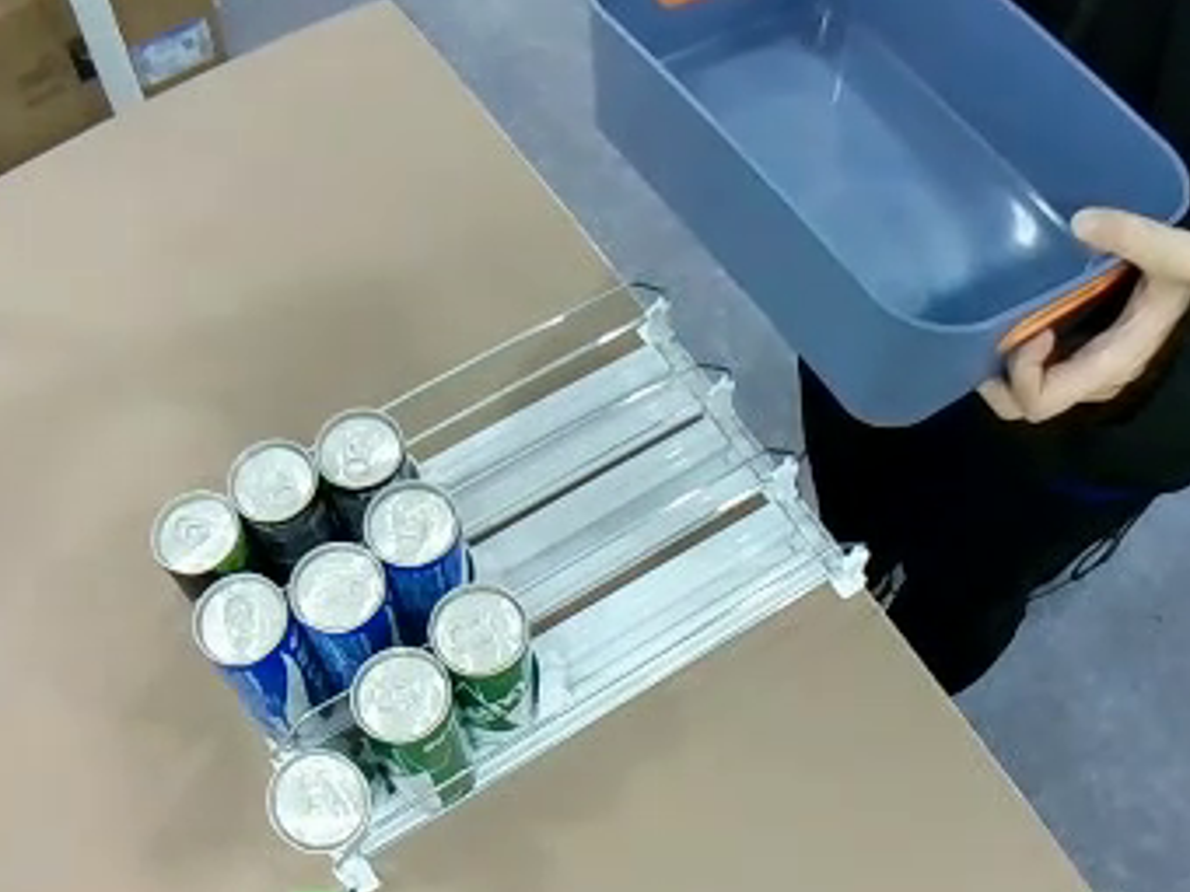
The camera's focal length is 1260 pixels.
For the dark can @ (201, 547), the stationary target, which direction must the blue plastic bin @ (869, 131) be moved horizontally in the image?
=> left
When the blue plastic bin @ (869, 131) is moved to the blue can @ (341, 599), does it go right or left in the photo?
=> left
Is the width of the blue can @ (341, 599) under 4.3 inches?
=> yes
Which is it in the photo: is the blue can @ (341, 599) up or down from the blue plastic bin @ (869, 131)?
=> down
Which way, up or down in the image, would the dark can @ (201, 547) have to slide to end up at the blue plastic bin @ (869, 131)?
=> up
